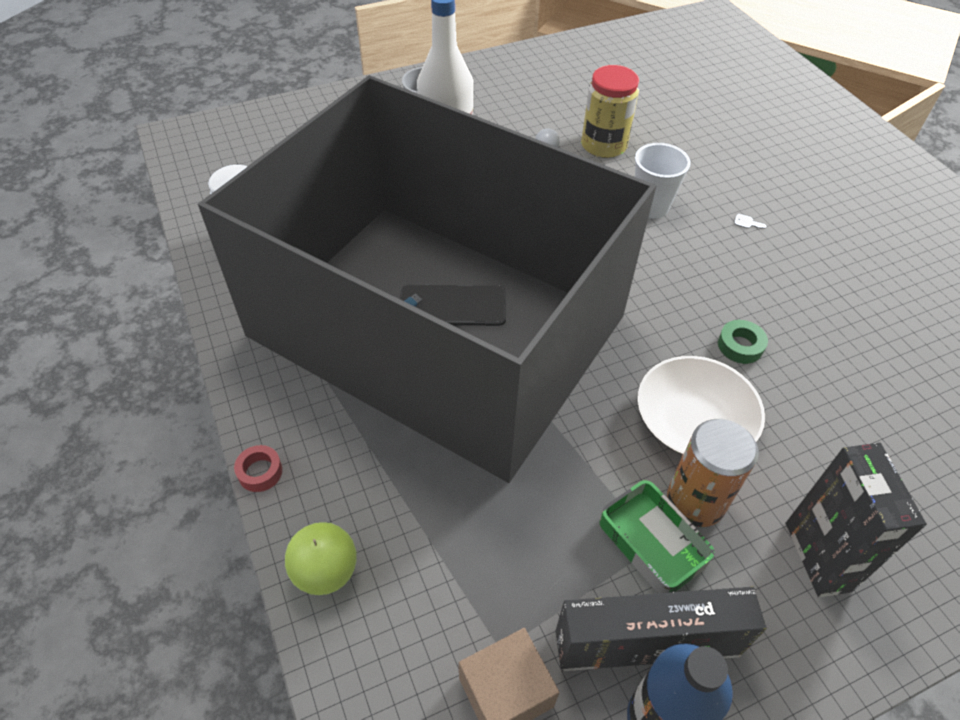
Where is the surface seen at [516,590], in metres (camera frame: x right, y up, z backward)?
(0.038, -0.237, -0.767)

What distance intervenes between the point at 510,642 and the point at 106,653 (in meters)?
1.15

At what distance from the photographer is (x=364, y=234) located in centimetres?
108.8

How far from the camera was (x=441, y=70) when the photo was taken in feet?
3.18

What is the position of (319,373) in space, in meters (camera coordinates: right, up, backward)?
(-0.199, -0.017, -0.922)

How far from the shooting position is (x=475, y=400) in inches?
29.81

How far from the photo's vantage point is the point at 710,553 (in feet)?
2.53

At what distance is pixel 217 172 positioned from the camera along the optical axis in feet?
3.29

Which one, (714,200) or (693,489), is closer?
(693,489)

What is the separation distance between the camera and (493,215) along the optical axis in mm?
998

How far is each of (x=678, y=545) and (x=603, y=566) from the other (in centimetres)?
8.5

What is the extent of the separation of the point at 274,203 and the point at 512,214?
0.987ft

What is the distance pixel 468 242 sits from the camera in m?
1.06

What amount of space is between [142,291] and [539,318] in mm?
1487

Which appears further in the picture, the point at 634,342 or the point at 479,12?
the point at 479,12

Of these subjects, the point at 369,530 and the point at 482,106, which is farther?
the point at 482,106

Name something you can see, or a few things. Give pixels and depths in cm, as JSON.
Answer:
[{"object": "can", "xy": [712, 471], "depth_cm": 72.3}]

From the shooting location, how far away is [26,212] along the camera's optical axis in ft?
7.42
